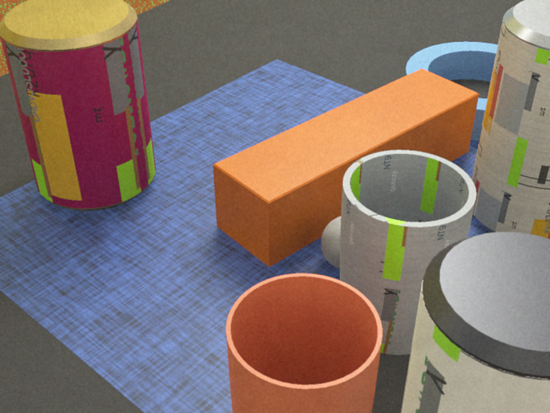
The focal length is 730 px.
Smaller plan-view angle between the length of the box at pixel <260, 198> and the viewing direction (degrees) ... 49
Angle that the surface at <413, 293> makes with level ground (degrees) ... 88
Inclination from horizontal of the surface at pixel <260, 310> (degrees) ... 90
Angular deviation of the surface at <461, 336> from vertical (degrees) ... 45
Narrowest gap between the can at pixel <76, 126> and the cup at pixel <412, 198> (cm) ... 14
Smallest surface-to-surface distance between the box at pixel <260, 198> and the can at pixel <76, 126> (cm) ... 6
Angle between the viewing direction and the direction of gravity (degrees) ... 53
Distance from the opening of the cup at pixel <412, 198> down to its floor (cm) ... 7
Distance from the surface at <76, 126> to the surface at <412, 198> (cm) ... 19
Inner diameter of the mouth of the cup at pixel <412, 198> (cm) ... 5
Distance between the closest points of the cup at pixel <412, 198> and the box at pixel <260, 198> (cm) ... 4
